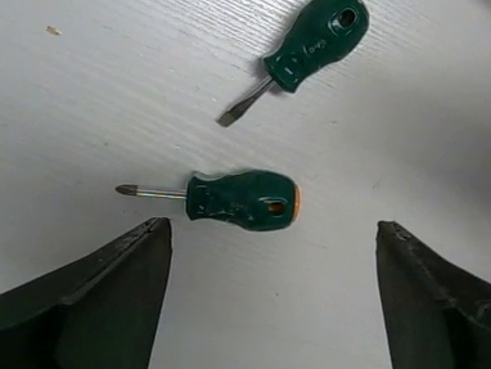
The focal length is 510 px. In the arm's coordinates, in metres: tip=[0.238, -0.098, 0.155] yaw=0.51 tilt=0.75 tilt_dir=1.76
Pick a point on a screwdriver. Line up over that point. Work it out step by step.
Screwdriver: at (329, 27)
Spot straight below the gripper: (211, 160)
Gap right in the picture ~ 0.057 m
Gap up in the picture ~ 0.070 m
Picture right, in the arm's axes = (cos(yaw), sin(yaw)) = (cos(0.51), sin(0.51)) = (0.873, 0.488)
Picture up, in the arm's axes = (-sin(yaw), cos(yaw)) = (-0.488, 0.873)
Move = gap right * picture right + gap up * picture up = 0.057 * (0.873, 0.488) + 0.070 * (-0.488, 0.873) = (0.016, 0.089) m
Target = tip + move = (0.238, -0.098) + (0.016, 0.089) = (0.254, -0.009) m
Length of the move = sqrt(0.016**2 + 0.089**2) = 0.090 m
Already lined up (within 0.02 m)? 0.090 >= 0.02, so no
